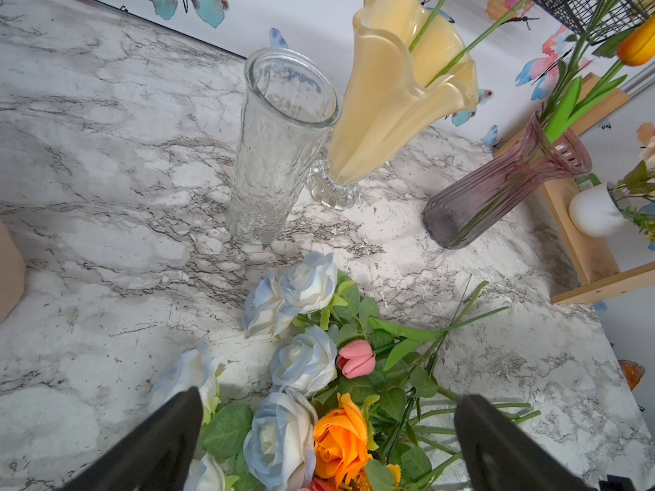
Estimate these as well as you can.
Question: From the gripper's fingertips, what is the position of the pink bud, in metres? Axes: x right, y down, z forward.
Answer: (0.031, 0.053, 0.183)

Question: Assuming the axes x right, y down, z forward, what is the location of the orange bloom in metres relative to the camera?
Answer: (0.010, 0.146, 0.230)

